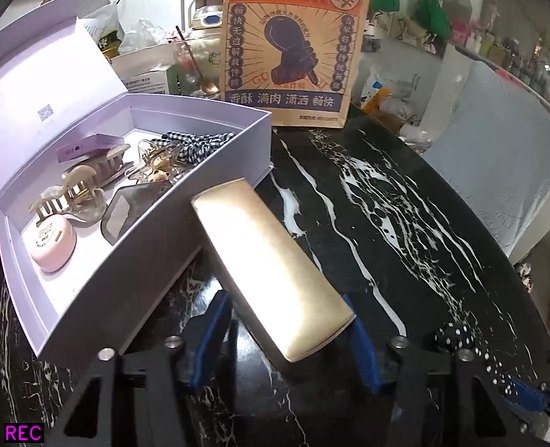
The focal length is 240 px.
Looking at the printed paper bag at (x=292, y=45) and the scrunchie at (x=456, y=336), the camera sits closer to the scrunchie.
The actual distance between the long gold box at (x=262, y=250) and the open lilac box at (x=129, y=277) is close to 3 inches.
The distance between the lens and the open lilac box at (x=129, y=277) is 4 inches.
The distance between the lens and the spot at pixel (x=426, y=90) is 58 inches.
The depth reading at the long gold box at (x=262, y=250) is 4 inches.
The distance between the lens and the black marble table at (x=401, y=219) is 7 inches.
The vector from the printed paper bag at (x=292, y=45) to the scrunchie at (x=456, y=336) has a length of 11 inches.
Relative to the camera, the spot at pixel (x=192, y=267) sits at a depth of 6 inches.
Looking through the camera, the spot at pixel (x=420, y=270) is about 6 inches away.
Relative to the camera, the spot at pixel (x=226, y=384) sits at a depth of 4 inches.
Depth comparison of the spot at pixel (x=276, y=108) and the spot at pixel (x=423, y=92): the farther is the spot at pixel (x=423, y=92).
